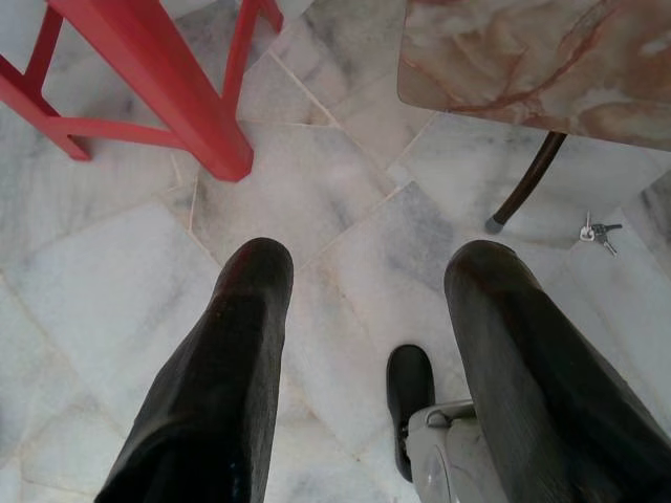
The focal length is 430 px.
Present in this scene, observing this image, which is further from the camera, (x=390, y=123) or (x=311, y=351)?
(x=390, y=123)

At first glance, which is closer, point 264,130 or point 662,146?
point 662,146

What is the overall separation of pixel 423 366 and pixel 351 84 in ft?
1.612

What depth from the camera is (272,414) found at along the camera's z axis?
0.083 meters

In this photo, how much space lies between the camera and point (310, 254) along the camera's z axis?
27.39 inches

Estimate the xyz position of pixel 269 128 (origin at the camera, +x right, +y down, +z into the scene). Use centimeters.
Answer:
(-11.6, -21.2, 74.1)

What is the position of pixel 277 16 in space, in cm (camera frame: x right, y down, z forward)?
(-10.6, -41.8, 75.6)

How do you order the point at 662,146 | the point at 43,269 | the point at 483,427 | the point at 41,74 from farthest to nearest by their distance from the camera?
the point at 43,269
the point at 41,74
the point at 662,146
the point at 483,427

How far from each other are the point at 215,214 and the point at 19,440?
1.558 feet

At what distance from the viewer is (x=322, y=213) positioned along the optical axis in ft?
2.320

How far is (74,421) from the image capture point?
673 millimetres

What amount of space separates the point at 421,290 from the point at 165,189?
46.7 centimetres

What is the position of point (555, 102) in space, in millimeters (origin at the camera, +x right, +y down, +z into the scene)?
(210, -142, 404)

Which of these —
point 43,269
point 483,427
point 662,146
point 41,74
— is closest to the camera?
point 483,427

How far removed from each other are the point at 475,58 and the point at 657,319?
544 millimetres

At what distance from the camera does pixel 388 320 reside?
66.8 cm

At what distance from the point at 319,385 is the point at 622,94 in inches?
20.86

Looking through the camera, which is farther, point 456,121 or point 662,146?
point 456,121

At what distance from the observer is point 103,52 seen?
428mm

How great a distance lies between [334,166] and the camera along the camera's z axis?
0.721 metres

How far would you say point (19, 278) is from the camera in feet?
2.366

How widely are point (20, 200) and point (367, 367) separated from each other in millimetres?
669

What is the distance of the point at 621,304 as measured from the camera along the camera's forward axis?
0.657 meters
